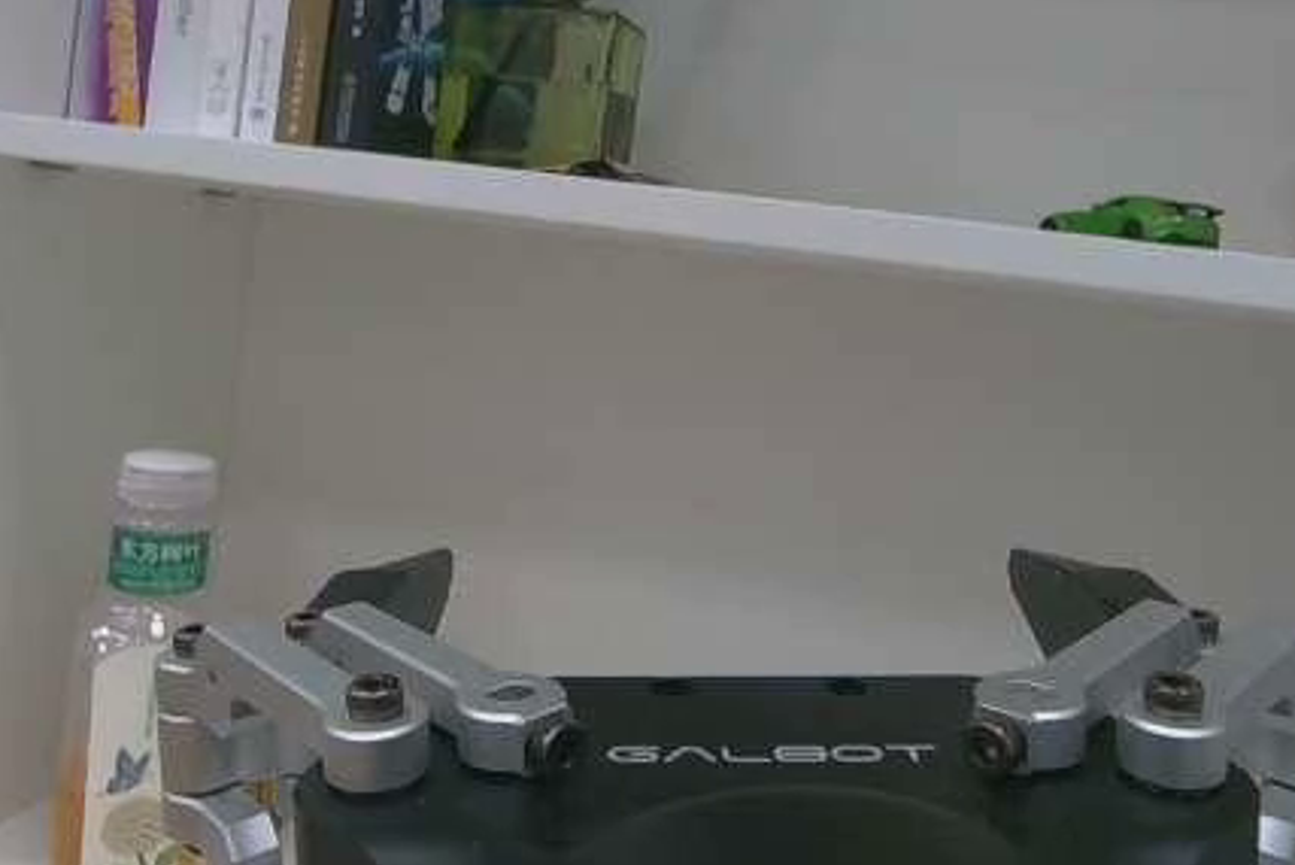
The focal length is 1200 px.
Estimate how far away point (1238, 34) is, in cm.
63.4
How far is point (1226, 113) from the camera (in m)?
0.64
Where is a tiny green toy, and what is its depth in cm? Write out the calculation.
Position in the image: (1129, 213)
Endpoints: (1070, 209), (1218, 227)
Size in the image = sqrt((1218 - 1070)**2 + (227 - 209)**2) = 149 px
True size ~ 6.0 cm
Distance = focal length * true size / size in the image = 1200 * 6.0 / 149 = 48.3 cm
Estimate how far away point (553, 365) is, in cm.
70.6
